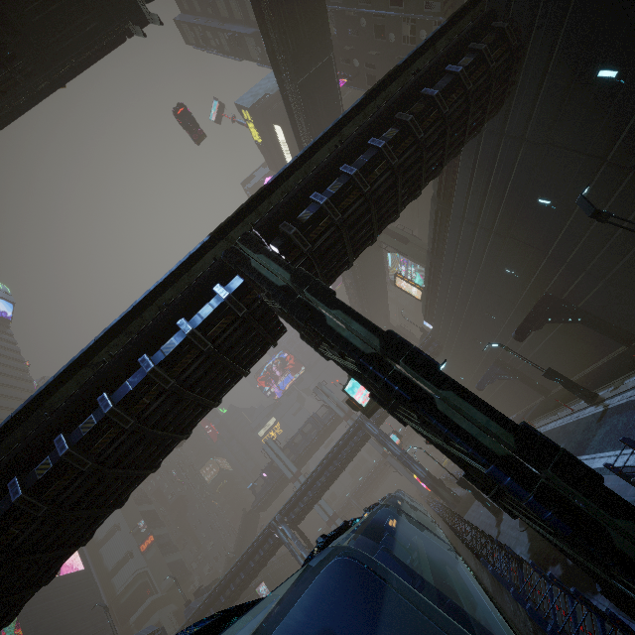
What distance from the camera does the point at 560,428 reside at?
1867cm

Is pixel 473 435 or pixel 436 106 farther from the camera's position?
pixel 436 106

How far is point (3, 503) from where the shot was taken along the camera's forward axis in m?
7.52

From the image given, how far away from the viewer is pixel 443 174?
19359 mm

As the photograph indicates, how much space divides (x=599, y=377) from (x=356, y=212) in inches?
742

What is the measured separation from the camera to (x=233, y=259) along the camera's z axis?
9164mm

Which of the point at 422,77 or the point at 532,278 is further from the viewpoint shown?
the point at 532,278

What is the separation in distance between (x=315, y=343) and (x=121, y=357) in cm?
540

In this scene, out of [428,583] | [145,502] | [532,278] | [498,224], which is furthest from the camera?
[145,502]

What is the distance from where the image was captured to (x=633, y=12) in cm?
943

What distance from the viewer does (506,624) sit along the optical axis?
21.0 ft

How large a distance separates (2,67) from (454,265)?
27.9 m

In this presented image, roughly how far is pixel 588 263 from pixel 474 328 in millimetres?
13728

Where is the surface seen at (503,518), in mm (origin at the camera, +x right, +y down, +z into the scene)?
(9778, 10560, 16688)

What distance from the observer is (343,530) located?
7.34 meters

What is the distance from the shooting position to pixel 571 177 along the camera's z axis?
14.0m

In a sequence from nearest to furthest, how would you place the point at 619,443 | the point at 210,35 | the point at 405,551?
1. the point at 405,551
2. the point at 619,443
3. the point at 210,35

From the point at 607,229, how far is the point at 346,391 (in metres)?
14.0

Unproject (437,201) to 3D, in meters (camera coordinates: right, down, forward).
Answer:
(7.98, -7.72, 21.20)

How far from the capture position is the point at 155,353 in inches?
332

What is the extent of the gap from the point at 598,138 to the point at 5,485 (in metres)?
22.0

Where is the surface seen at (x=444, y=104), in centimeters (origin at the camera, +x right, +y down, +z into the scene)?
(413, -695, 1038)

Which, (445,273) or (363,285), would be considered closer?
(445,273)
